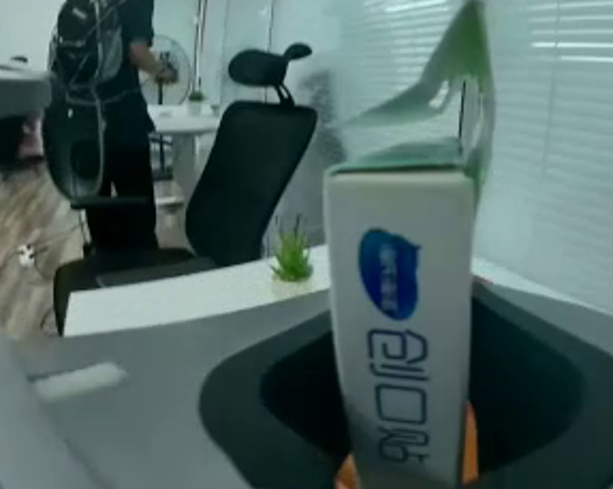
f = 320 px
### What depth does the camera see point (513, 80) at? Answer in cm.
38.7 centimetres.

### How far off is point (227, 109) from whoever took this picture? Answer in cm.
118.8 centimetres.

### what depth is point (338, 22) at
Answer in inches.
30.7 inches.

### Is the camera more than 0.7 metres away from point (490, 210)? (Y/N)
N.

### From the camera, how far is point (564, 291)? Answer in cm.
42.9 centimetres.

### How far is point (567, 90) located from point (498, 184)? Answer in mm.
206 millimetres.

